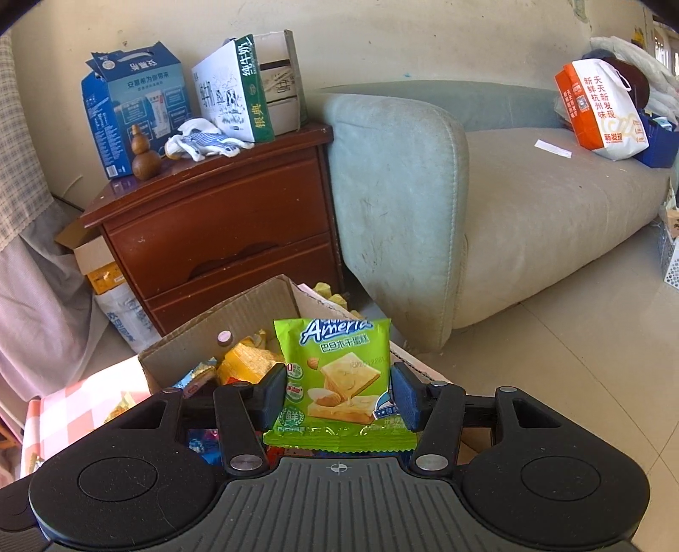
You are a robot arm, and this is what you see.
The surface at 210,240 has a depth from the camera of 56 cm.
Checking the surface at 201,265 against the surface at 85,184, the farther from the camera turns out to be the surface at 85,184.
The surface at 476,358 lies at roughly 68 cm from the camera.
The range from the camera to the surface at 223,288 is 63 cm.
Between the surface at 385,502 and the surface at 394,416, the greater distance from the camera belongs to the surface at 394,416.
